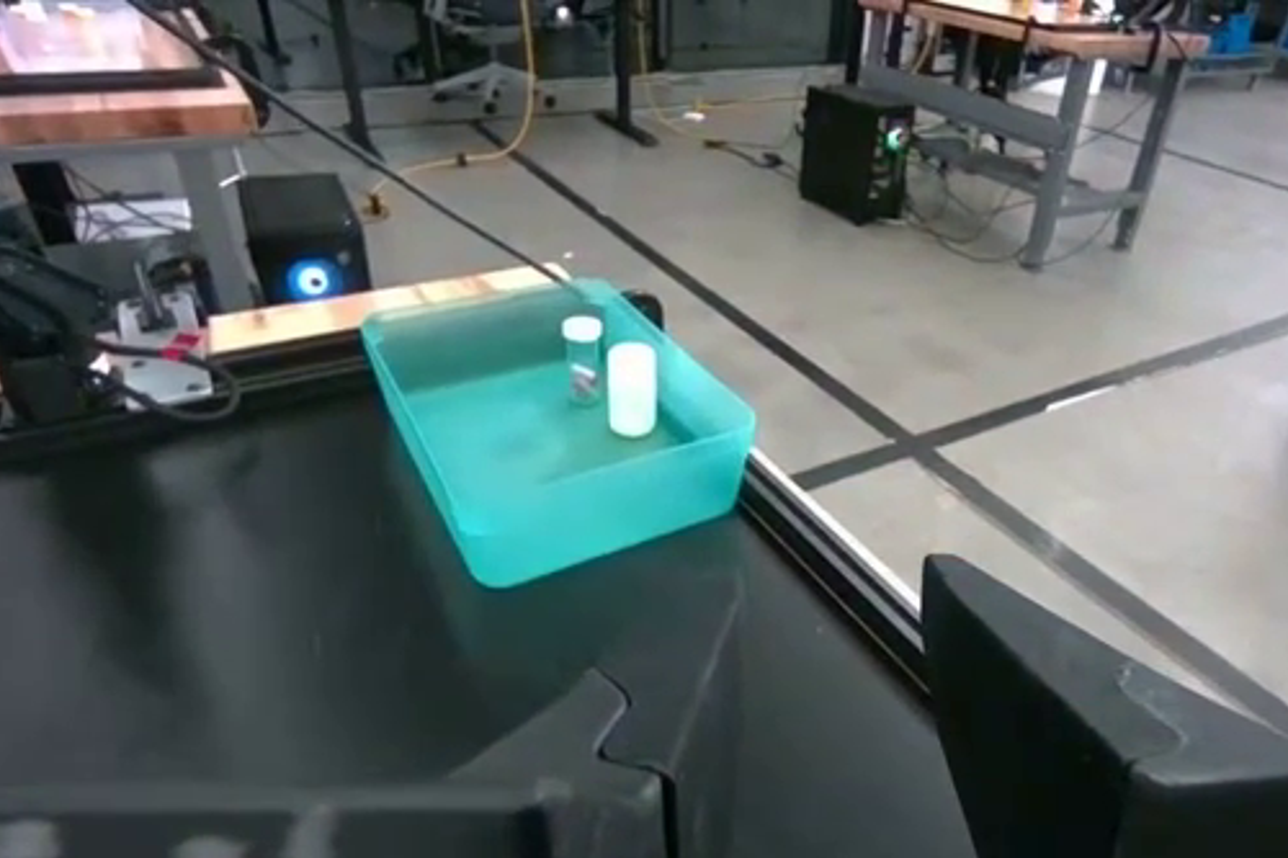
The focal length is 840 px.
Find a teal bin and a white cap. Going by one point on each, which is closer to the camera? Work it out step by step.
Teal bin: at (555, 490), depth: about 44.8 cm
White cap: at (634, 390), depth: about 57.8 cm
Depths: 44.8 < 57.8
Answer: teal bin
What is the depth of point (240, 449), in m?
0.56
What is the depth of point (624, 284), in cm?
285.2
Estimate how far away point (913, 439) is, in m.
2.17
